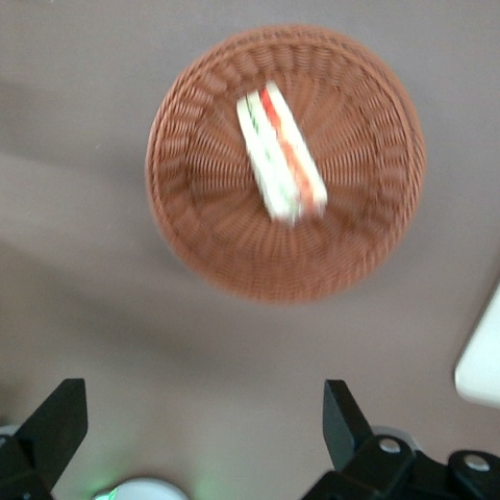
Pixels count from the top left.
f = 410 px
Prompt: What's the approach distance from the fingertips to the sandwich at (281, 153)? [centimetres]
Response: 24.5 cm from the fingertips.

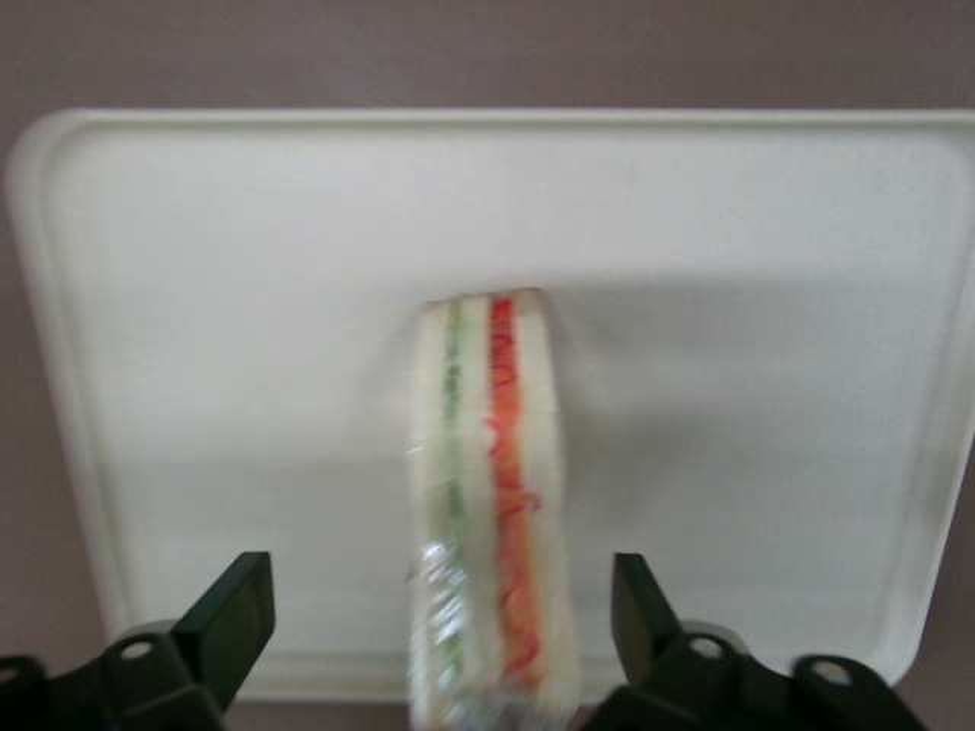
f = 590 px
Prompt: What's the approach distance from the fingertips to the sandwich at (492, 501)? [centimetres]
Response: 1.9 cm from the fingertips.

